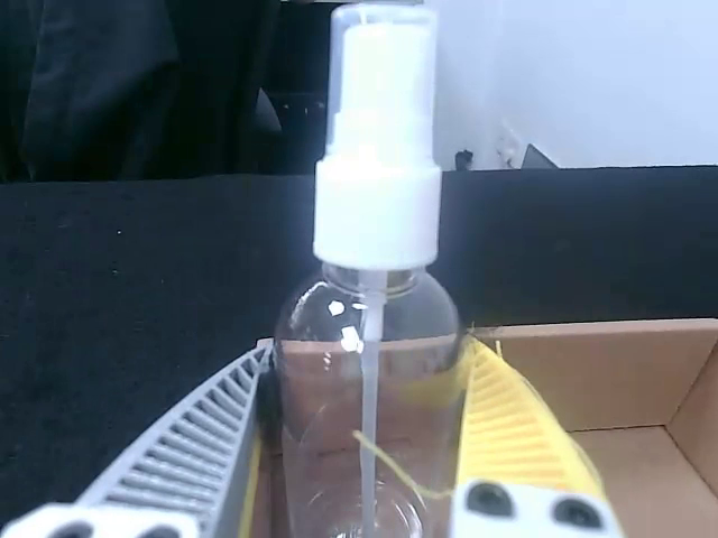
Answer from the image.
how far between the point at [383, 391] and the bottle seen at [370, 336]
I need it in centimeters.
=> 1.1 centimeters
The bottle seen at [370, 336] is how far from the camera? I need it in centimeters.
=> 9.7 centimeters
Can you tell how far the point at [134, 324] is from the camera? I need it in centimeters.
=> 24.4 centimeters
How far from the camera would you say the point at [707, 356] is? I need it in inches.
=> 7.0 inches
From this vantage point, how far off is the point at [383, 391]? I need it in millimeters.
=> 99 millimeters
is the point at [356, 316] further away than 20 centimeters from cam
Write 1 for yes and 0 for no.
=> 0
